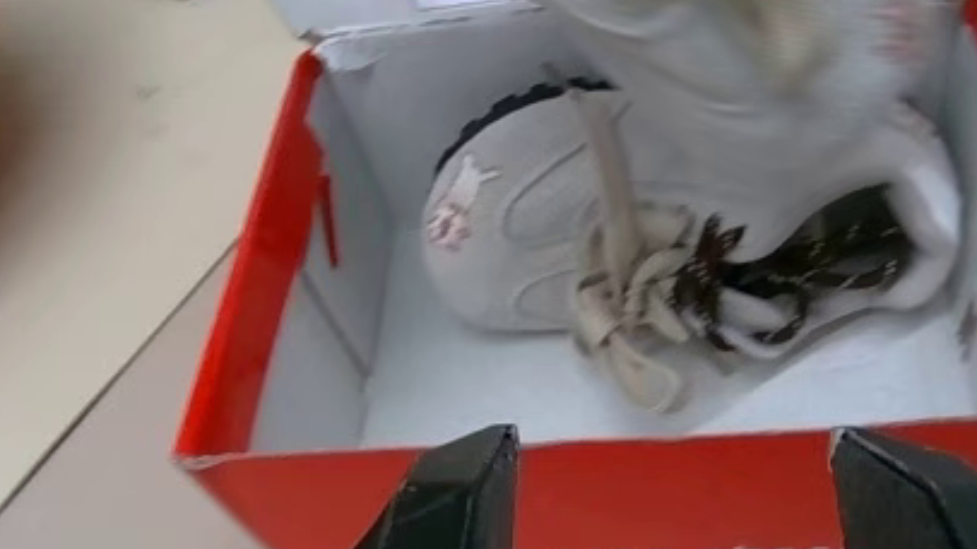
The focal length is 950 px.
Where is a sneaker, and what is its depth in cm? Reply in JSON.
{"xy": [564, 225], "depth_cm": 27.4}
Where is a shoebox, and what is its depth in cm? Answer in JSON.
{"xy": [335, 374], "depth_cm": 27.5}
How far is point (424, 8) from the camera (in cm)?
27.4
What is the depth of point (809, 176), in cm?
23.7
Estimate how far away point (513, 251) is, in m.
0.28
